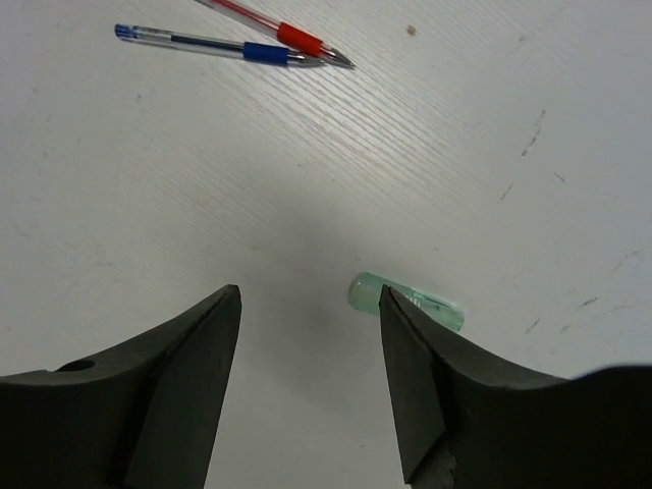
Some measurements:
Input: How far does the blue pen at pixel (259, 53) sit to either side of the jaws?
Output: left: 38 mm
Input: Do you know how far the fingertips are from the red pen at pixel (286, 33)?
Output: 188 mm
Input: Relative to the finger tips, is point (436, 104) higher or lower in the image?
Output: higher
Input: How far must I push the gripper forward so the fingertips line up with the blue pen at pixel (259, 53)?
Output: 179 mm
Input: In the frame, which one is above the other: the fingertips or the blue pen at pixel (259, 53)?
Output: the blue pen at pixel (259, 53)
